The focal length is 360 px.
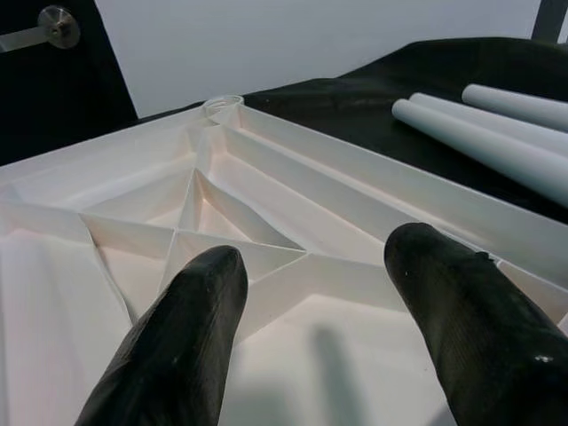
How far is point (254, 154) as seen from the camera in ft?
1.200

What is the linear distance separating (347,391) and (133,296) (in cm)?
14.2

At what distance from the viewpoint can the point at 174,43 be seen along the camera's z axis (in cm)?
56.4

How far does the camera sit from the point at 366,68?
61.8cm

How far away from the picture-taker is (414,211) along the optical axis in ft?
0.844

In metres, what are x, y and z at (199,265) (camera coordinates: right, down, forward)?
(-0.021, 0.013, 0.084)

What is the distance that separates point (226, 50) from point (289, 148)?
31.4cm

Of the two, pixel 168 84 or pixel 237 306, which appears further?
pixel 168 84

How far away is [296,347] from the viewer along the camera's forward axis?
0.195m

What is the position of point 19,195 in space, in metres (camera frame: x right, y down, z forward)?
(-0.255, -0.016, 0.336)

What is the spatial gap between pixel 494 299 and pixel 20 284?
0.285 meters

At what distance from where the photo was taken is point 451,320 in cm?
7.3

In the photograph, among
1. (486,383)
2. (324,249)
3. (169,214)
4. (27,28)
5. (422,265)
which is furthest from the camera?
(27,28)

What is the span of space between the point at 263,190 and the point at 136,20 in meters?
0.398

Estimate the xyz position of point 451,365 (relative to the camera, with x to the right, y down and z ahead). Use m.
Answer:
(0.033, 0.031, 0.073)

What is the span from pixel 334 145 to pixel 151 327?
28.0 cm

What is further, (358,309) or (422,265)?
(358,309)

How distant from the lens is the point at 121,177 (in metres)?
0.377

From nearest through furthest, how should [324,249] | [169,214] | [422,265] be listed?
[422,265], [324,249], [169,214]

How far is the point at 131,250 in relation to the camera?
265 millimetres

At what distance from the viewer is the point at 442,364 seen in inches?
3.03

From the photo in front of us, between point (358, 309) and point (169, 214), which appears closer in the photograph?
point (358, 309)
